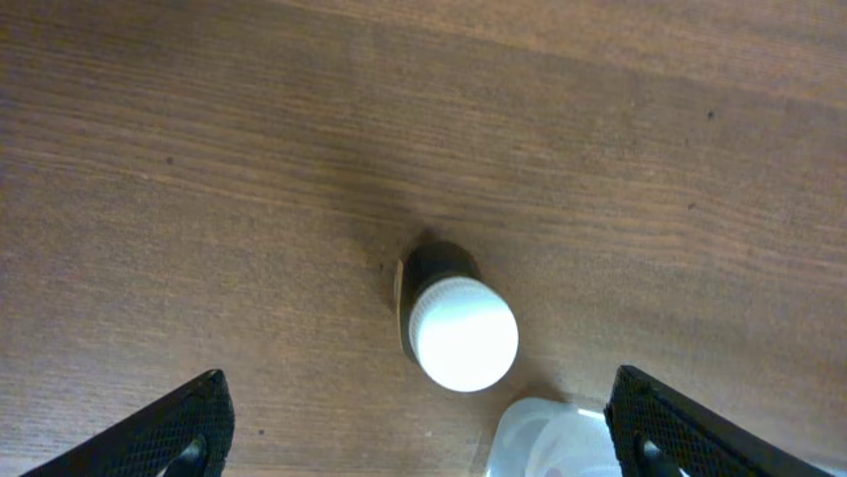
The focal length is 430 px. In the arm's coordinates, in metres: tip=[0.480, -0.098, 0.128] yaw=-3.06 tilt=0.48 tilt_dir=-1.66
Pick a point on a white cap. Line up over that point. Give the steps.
White cap: pixel (462, 333)
Where the gripper would land: (413, 362)
Gap right in the image: about 0.013 m
Gap up in the image: about 0.008 m
Image right, in the arm's axes = (cos(yaw), sin(yaw)) = (cos(-3.06), sin(-3.06)) = (-0.997, -0.082)
Image up, in the arm's axes = (-sin(yaw), cos(yaw)) = (0.082, -0.997)
Move = gap right * image right + gap up * image up = 0.013 * (-0.997, -0.082) + 0.008 * (0.082, -0.997) = (-0.012, -0.009) m
New position = tip + move = (0.480, -0.098) + (-0.012, -0.009) = (0.468, -0.107) m
Distance to move = sqrt((-0.012)^2 + (-0.009)^2) = 0.015 m
Lined up already (within 0.02 m)? 0.015 < 0.02, so yes
